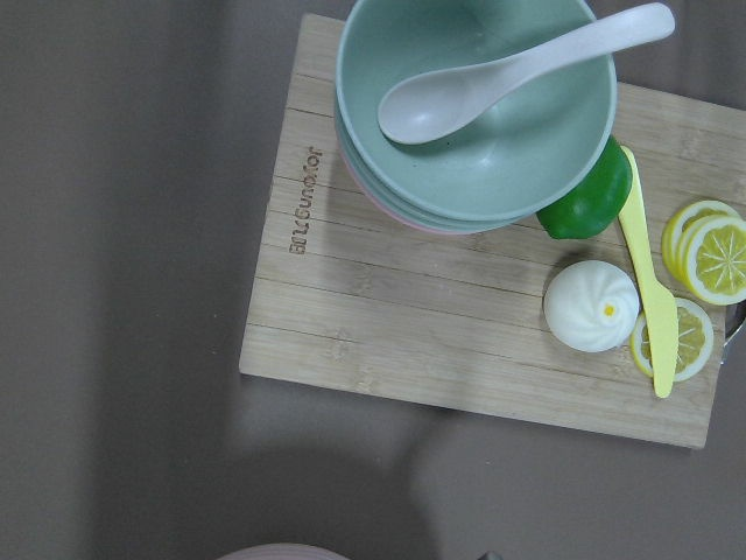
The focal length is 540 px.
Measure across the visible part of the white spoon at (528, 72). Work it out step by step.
True size ≈ 14.7 cm
Opposite edges: (379, 123), (674, 24)
Apparent size = √((674 − 379)² + (123 − 24)²) = 311 px
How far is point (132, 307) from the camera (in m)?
0.361
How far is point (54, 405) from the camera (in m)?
0.359
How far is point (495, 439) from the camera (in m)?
0.383
